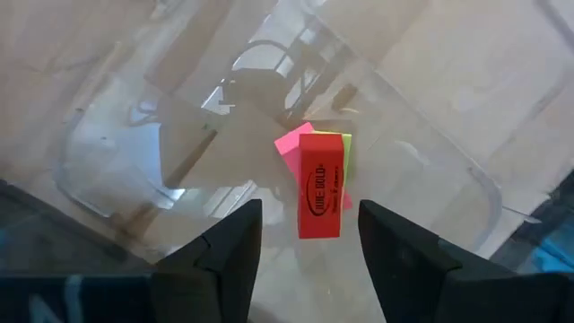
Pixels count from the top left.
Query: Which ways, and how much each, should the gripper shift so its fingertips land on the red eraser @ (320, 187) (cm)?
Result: Right: 0.4cm; up: 0.0cm; forward: 2.3cm.
